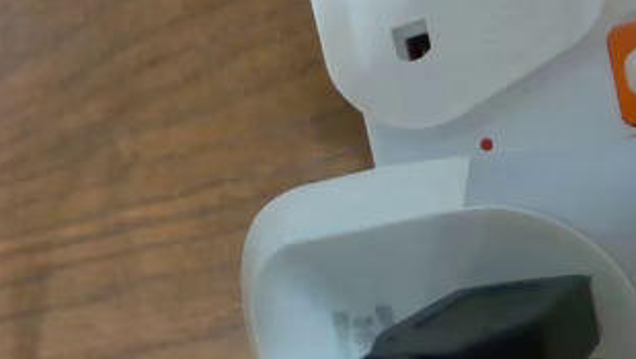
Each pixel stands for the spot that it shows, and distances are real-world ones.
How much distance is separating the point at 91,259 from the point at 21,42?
2.54 inches

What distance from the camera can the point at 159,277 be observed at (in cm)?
18.0

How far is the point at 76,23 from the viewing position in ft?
0.61

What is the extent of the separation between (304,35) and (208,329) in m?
0.08

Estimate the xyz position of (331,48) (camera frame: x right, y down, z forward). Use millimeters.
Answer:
(3, -23, 119)

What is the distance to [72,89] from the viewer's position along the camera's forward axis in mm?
189

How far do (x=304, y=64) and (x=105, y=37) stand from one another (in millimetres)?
60

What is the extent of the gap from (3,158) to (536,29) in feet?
0.54

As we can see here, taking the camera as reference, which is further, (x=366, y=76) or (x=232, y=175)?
(x=232, y=175)

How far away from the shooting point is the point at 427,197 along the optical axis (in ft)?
0.28

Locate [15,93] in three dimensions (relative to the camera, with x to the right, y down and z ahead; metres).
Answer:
(-0.086, -0.024, 0.199)

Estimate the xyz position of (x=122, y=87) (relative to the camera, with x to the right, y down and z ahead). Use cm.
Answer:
(-5.1, -2.4, 18.1)

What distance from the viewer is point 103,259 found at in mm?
189

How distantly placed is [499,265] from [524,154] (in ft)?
0.06

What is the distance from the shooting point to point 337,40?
0.12m

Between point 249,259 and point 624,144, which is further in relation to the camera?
point 249,259

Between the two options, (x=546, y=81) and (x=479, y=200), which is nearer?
(x=479, y=200)

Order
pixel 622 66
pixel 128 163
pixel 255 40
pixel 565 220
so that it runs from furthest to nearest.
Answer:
pixel 128 163
pixel 255 40
pixel 622 66
pixel 565 220

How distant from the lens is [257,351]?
0.333ft

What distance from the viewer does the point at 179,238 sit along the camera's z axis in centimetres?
17.6

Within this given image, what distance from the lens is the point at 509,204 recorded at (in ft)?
0.26

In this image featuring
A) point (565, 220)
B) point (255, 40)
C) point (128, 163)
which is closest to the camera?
point (565, 220)

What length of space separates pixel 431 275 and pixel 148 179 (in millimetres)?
115
